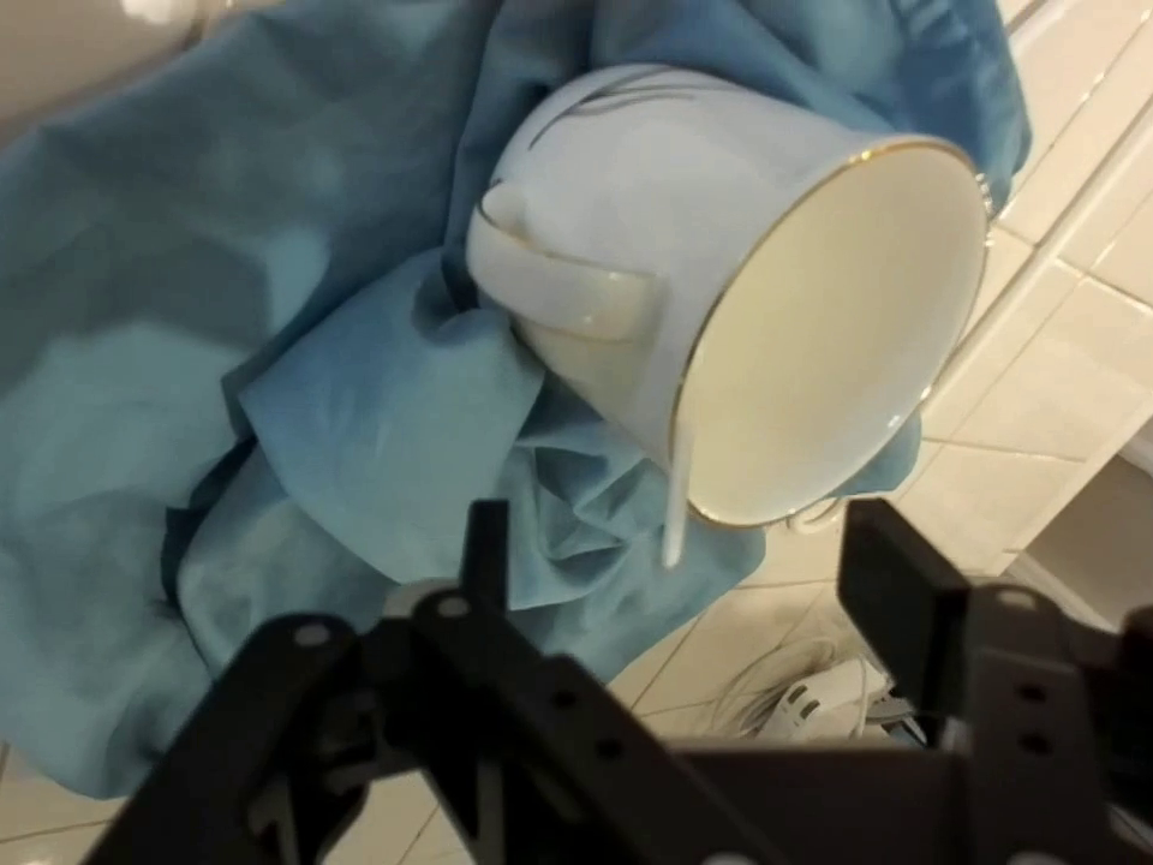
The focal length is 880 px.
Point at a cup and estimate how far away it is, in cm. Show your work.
Pixel: (662, 168)
Edges: (665, 468), (767, 97)
Apparent span = √((767 − 665)² + (468 − 97)²) = 385 px
Real span ≈ 7.9 cm
Distance = focal length × real span ÷ apparent span = 880 × 7.9 ÷ 385 = 18.1 cm
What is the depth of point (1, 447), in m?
0.186
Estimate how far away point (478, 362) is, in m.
0.210
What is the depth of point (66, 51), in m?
0.178
